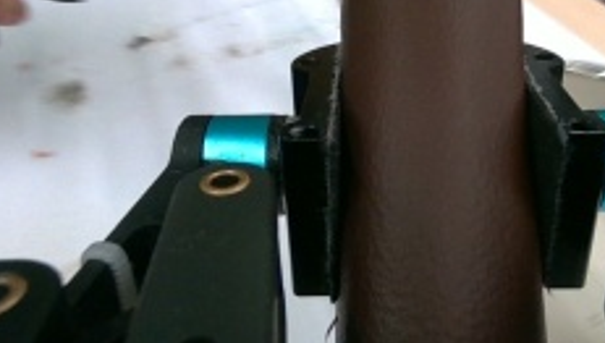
Question: what's the gap in depth from pixel (140, 236) to pixel (113, 208)
In inches, please. Just the number.
Answer: 9.7

Question: I need to know: is the pouch located at (438, 111) over 7 in from the camera?
Answer: no

Question: Could you estimate how far pixel (540, 137) is from the camera in inches? Just the number.
Answer: 3.5

Question: Give the depth of pixel (488, 37) relative to the camera. In inches, please. Just the number.
Answer: 3.7

